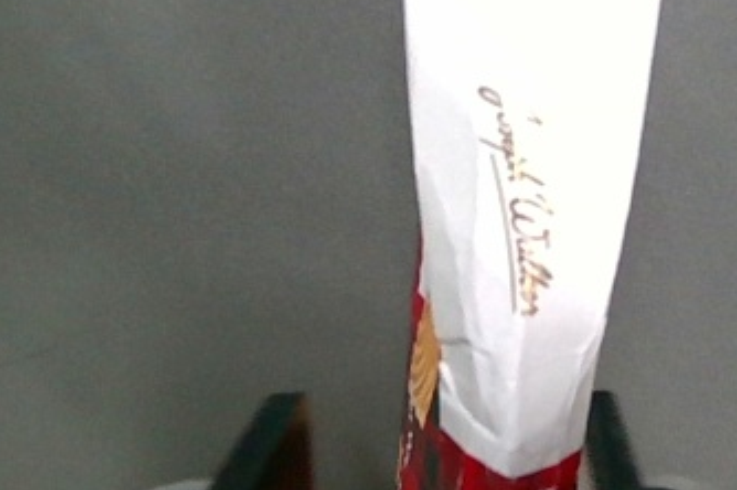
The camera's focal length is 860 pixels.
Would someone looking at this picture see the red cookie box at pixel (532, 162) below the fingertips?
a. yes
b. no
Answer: b.
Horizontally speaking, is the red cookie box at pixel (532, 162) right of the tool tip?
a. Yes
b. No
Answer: a.
